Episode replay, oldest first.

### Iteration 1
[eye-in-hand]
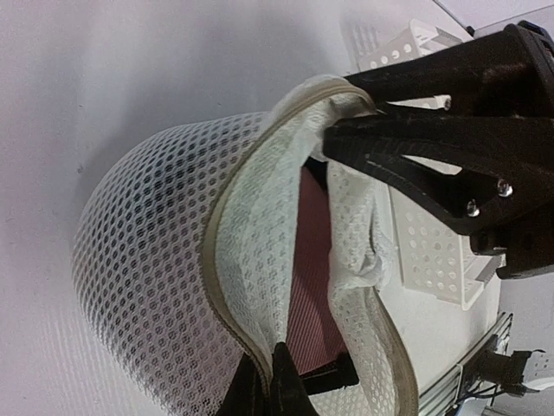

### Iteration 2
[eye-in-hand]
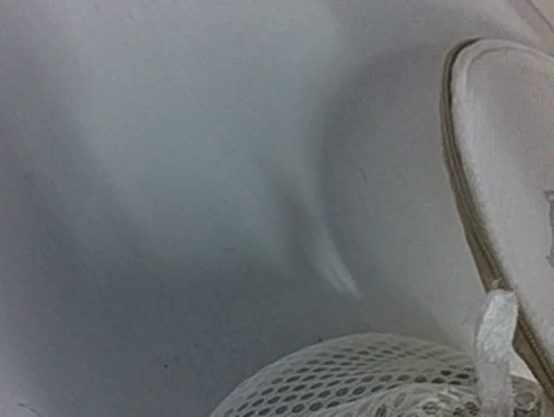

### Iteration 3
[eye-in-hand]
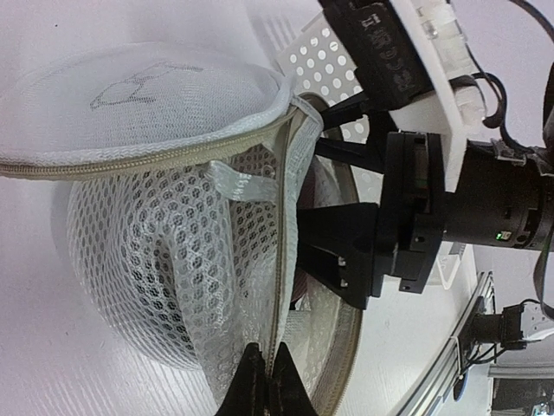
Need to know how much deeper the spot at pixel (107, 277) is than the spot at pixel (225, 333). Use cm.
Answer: about 2.5 centimetres
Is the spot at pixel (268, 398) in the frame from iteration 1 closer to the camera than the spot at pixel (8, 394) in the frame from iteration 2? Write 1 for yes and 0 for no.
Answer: 1
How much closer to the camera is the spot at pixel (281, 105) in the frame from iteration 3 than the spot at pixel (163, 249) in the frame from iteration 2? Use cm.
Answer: 8.0 centimetres
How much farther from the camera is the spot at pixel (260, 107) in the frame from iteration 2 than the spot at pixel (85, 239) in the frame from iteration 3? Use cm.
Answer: 6.6 centimetres
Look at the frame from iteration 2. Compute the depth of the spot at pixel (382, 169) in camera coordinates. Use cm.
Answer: about 19.6 centimetres
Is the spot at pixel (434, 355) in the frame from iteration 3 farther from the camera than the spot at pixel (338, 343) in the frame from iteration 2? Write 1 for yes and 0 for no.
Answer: 1
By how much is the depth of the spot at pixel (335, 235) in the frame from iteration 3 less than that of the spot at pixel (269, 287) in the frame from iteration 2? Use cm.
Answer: 7.4 centimetres
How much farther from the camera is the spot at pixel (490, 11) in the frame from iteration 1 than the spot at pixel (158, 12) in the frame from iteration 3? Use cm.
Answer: 27.3 centimetres
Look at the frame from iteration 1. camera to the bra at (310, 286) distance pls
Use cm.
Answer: about 14.7 centimetres
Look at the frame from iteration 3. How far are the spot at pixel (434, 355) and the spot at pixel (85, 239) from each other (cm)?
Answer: about 49.6 centimetres
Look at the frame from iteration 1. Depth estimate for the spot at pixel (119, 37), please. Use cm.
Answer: about 17.2 centimetres
